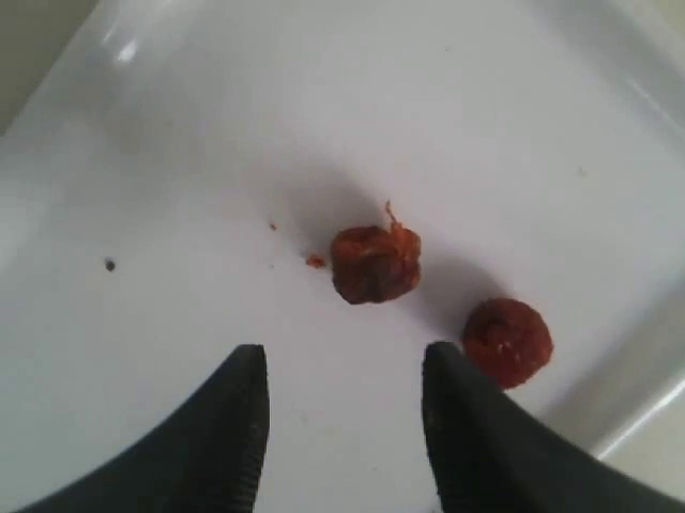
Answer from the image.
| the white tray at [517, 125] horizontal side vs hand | Right |
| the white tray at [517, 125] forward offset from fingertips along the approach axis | 5.5 centimetres |
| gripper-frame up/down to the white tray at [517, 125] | Up by 5.0 centimetres |
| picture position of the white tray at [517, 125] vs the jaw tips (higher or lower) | Higher |
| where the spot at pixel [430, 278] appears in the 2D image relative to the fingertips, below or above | Above |
